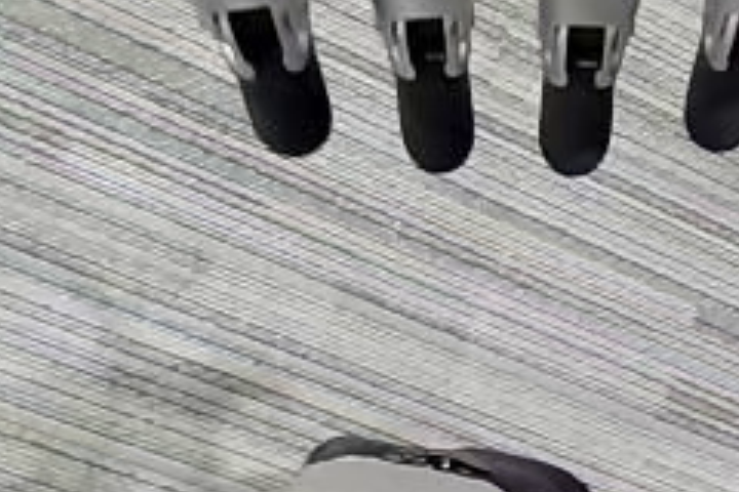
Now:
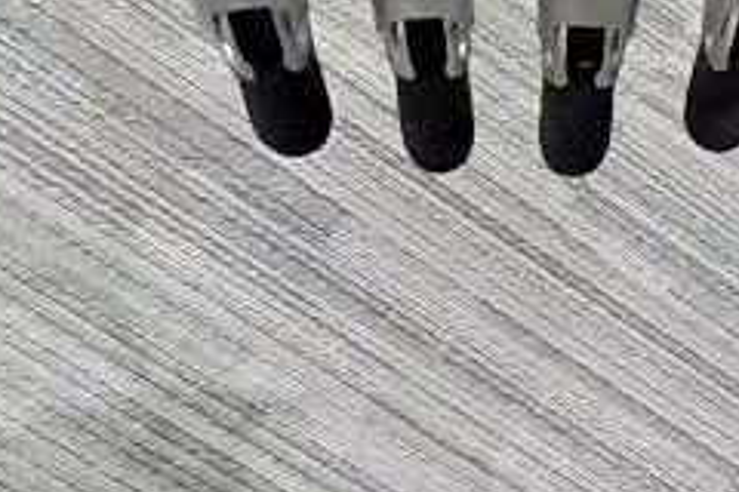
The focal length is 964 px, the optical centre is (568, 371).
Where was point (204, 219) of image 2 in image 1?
[129, 133]
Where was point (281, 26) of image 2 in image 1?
on the gripper
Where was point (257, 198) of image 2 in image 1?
[178, 102]
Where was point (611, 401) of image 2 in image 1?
[568, 251]
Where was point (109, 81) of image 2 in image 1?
out of view
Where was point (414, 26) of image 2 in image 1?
on the gripper
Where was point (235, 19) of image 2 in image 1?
on the gripper
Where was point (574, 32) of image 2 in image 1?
on the gripper
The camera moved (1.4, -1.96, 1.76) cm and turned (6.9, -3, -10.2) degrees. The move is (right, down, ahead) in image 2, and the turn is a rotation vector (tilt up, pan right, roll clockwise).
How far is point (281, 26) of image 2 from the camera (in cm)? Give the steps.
In image 1: it moves with the camera, so can't triangulate
Estimated depth ~ 14.9 cm
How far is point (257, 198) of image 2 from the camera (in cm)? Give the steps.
In image 1: (178, 102)
Lens distortion: small
With the camera's turn undone = (178, 102) rotated by (-6.9, 3, 10.2) degrees = (287, 170)
Shift in x = 287 - 257 = 30 px
Pixels from centre = 287 - 568 = -281 px
Depth = (focal length * move right - pixels from centre * move ahead) / shift = (964 * 1.4 - (-281) * 1.76) / 30 = (1349.6 - (-494.56)) / 30 = 1844.16 / 30 = 61.5 cm
